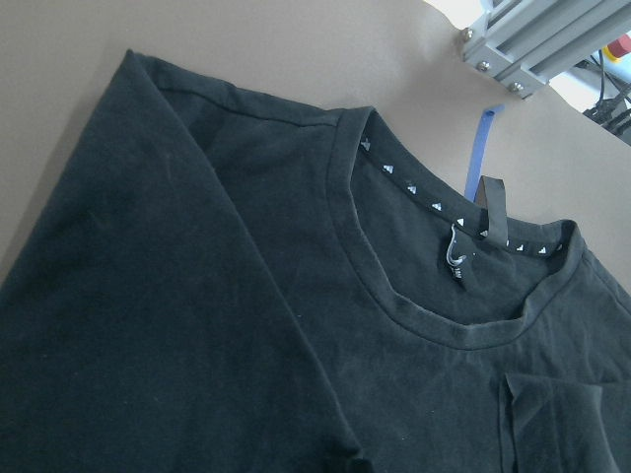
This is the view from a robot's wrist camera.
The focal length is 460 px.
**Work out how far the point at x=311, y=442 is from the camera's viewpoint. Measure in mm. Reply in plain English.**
The point at x=311, y=442 appears at a camera distance of 219 mm.

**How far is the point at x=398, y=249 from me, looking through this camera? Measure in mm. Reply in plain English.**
The point at x=398, y=249 sits 281 mm from the camera.

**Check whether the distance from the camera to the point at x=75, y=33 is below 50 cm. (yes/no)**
Yes

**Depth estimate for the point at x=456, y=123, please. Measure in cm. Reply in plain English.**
From where the picture was taken, the point at x=456, y=123 is about 33.0 cm away.

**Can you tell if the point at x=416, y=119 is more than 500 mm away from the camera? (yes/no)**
No

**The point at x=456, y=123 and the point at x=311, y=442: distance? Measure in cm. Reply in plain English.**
The vector from the point at x=456, y=123 to the point at x=311, y=442 has a length of 23.6 cm.

